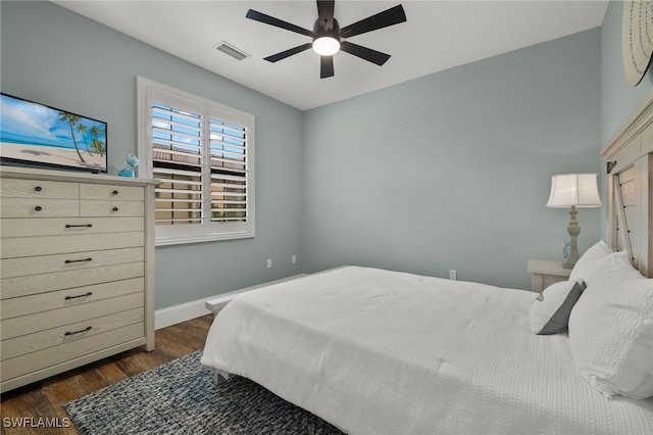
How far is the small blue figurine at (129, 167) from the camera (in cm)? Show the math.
Opposite edges: (135, 155), (122, 176)
Real span ≈ 20.7 cm
Span in pixels = sqrt((135 - 122)^2 + (176 - 155)^2) = 25 px
Focal length ≈ 290 px
Depth = focal length * real span / span in pixels = 290 * 20.7 / 25 = 240.1 cm
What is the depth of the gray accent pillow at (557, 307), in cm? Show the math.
Opposite edges: (566, 280), (542, 335)
Real span ≈ 27.1 cm
Span in pixels = sqrt((566 - 542)^2 + (335 - 280)^2) = 60 px
Depth = focal length * real span / span in pixels = 290 * 27.1 / 60 = 131.0 cm
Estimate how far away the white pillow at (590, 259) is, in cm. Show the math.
Opposite edges: (569, 279), (607, 245)
Real span ≈ 28.0 cm
Span in pixels = sqrt((607 - 569)^2 + (279 - 245)^2) = 51 px
Depth = focal length * real span / span in pixels = 290 * 28.0 / 51 = 159.2 cm
